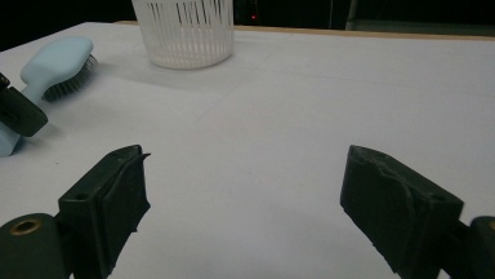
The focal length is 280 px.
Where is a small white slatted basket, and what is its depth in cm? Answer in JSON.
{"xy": [186, 26], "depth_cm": 32.8}
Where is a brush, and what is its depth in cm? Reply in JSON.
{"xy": [56, 74], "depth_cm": 31.3}
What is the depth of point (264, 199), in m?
0.182
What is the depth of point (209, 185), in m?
0.197
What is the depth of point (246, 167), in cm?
20.8
